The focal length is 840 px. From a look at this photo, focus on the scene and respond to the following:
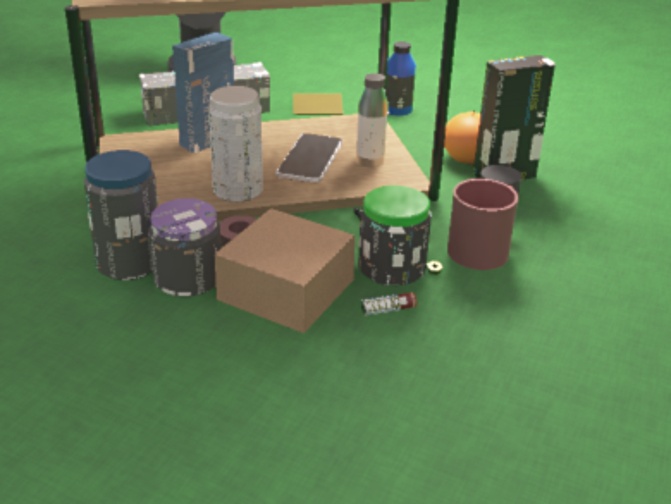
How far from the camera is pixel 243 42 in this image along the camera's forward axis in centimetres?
178.5

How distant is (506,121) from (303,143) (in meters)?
0.320

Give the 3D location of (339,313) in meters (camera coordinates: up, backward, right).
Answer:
(-0.073, -1.011, 0.005)

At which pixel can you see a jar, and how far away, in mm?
(236, 143), 1130 mm

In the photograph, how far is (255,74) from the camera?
144.7 cm

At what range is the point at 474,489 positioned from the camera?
31.47 inches

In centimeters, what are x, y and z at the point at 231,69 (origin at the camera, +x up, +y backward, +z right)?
(28.6, -129.5, -16.3)

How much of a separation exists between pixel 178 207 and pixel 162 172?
0.255m

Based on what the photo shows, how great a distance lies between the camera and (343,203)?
121.2 centimetres

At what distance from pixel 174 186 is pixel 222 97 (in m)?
0.174

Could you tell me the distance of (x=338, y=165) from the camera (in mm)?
1289

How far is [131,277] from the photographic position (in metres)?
1.045

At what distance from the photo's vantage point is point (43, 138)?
137.6cm

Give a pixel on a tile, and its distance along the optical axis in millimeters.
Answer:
(317, 104), 1515 millimeters

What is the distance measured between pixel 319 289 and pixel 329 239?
0.234ft

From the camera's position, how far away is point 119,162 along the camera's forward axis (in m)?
1.004
